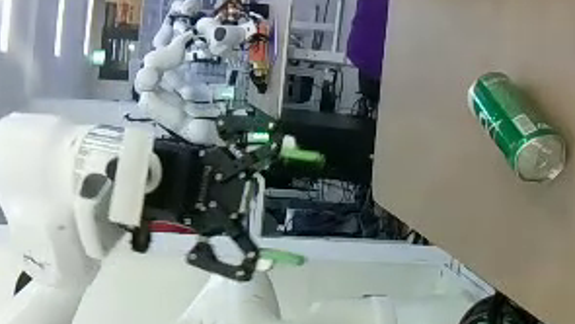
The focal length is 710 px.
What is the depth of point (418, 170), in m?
0.966
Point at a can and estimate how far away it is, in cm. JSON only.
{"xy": [515, 127], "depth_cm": 61.4}
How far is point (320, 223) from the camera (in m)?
3.786
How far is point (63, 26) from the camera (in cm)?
546.6
